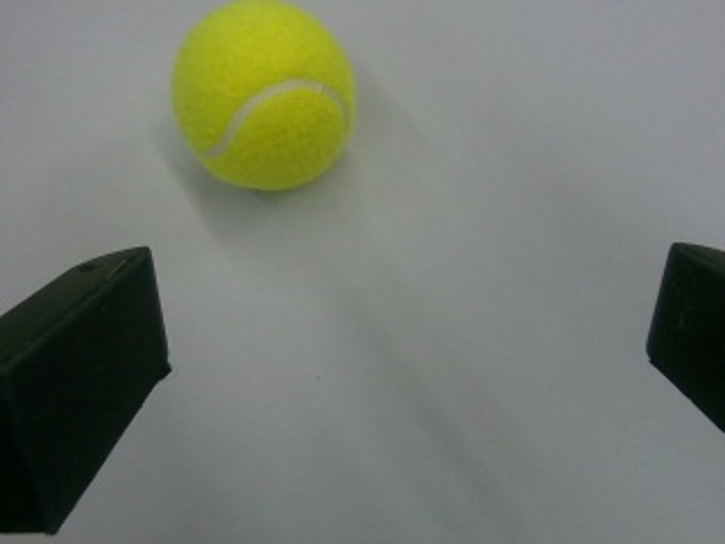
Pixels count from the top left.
From where this photo was taken, how far away is the surface at <399, 234>? No need to be exact. Use a full sentence.
Seen from the camera, the surface at <399, 234> lies at a depth of 0.21 m.
Using depth, how far is the ball near <266, 96> from the surface at <506, 452>? No need to be exact. Use a full sentence. It may not be in the frame, in which case answer 'absent'.
Between the ball near <266, 96> and the surface at <506, 452>, the distance is 0.15 m.
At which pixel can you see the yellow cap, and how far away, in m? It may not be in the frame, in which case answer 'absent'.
absent
